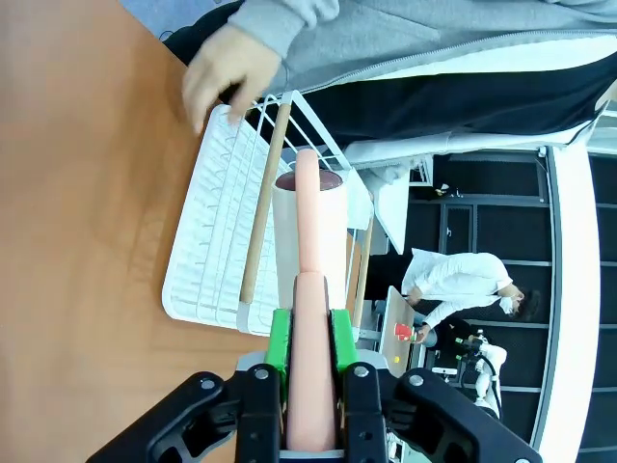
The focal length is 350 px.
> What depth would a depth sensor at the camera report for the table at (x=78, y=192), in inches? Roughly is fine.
The table at (x=78, y=192) appears at a camera distance of 12 inches.
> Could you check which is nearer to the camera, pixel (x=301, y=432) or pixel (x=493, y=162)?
When pixel (x=301, y=432) and pixel (x=493, y=162) are compared by distance to the camera, the closer is pixel (x=301, y=432).
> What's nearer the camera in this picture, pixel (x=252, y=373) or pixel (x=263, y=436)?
Comparing how far pixel (x=252, y=373) and pixel (x=263, y=436) are from the camera, the nearer is pixel (x=263, y=436).
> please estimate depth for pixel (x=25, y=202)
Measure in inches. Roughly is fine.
Looking through the camera, pixel (x=25, y=202) is about 10 inches away.
